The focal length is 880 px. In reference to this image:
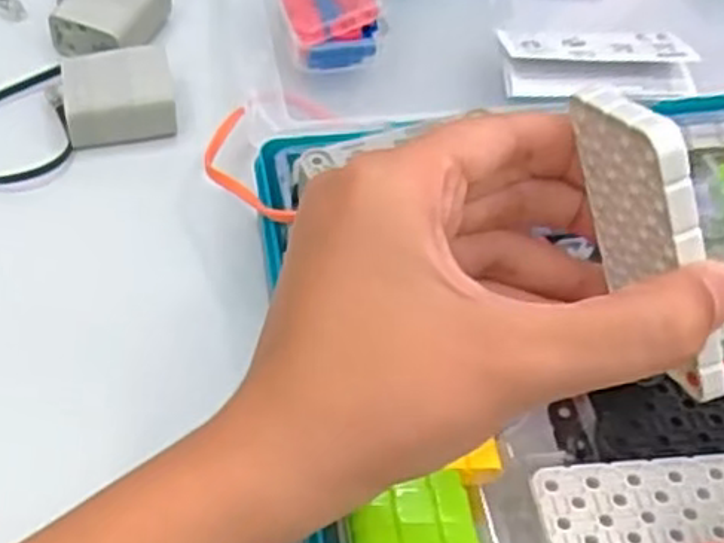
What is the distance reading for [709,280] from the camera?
0.22 m

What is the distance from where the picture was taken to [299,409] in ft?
0.72

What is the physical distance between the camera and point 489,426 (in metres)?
0.22

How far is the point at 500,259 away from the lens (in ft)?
0.90

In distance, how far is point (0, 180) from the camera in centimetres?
39.1

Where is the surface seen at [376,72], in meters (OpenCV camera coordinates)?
(0.002, -0.092, 0.444)

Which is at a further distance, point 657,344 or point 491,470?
point 491,470

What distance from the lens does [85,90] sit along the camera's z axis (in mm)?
392

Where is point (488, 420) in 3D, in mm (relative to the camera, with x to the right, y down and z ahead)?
(28, 35, 215)

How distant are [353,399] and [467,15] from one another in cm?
30.9

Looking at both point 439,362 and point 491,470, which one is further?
point 491,470

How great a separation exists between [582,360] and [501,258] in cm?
6.7

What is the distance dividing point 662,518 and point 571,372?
4.12 inches

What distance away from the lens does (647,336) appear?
0.21 m

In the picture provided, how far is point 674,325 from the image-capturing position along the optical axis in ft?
0.69

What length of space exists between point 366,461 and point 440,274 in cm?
4.8

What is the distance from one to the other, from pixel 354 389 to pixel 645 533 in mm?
123

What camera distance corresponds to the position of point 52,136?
0.40 m

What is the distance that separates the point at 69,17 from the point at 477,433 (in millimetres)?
311

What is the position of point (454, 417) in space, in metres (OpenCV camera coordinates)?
(0.020, 0.035, 0.214)
